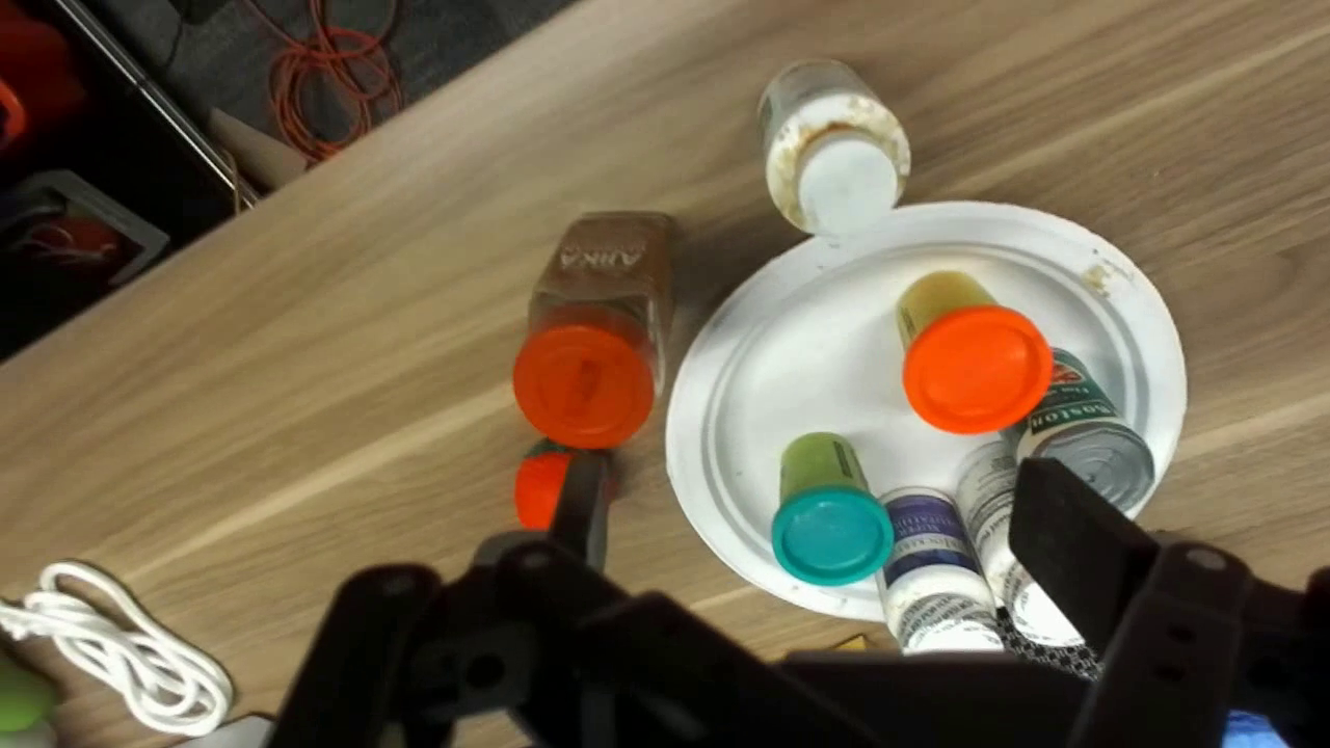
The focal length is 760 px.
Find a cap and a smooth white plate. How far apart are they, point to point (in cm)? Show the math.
Cap: at (981, 354), depth ≈ 27.4 cm
Smooth white plate: at (792, 362), depth ≈ 33.9 cm
Difference across the image ≈ 5.7 cm
Depth difference = 33.9 - 27.4 = 6.5 cm
Total distance = √(difference across the image² + depth difference²) = √(5.7² + 6.5²) = 8.6 cm
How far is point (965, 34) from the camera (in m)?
0.27
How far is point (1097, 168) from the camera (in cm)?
29.1
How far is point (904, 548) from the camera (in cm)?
33.4
